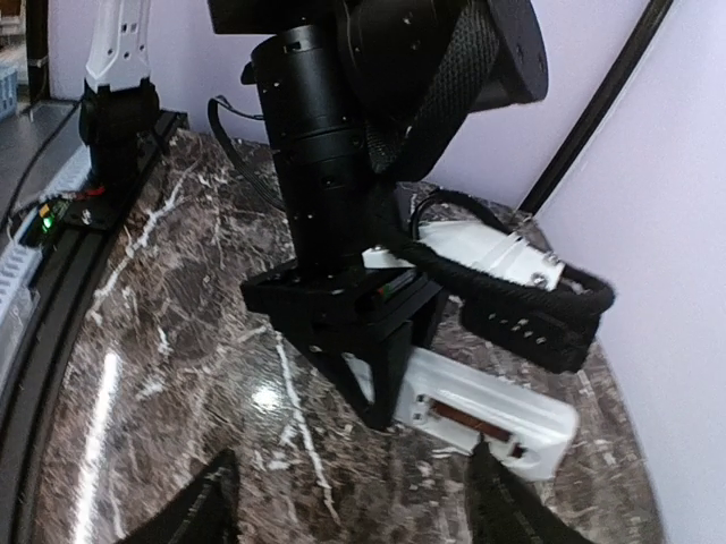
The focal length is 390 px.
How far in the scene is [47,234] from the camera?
34.1cm

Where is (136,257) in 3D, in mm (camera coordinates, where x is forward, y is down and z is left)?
(373, -16, 231)

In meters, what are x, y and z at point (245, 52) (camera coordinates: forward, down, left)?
(0.527, -0.345, 0.168)

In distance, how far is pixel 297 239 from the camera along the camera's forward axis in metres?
0.170

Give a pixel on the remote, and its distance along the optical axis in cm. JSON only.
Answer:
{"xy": [499, 414], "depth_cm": 15.9}

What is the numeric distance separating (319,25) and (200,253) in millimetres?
323

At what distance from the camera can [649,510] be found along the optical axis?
13.65 inches

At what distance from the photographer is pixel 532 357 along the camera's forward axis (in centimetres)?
13.0

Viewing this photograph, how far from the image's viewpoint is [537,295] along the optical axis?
0.121 metres

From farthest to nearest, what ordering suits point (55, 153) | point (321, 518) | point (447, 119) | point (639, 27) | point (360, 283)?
point (639, 27) → point (55, 153) → point (321, 518) → point (360, 283) → point (447, 119)

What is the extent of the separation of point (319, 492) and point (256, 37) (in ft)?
1.961

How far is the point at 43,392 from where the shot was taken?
24.6 centimetres

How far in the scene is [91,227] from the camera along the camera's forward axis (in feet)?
1.210

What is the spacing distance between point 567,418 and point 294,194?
15.9 centimetres

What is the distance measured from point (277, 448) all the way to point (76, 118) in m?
0.591

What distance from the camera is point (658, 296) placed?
476 millimetres

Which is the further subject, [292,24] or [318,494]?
[318,494]
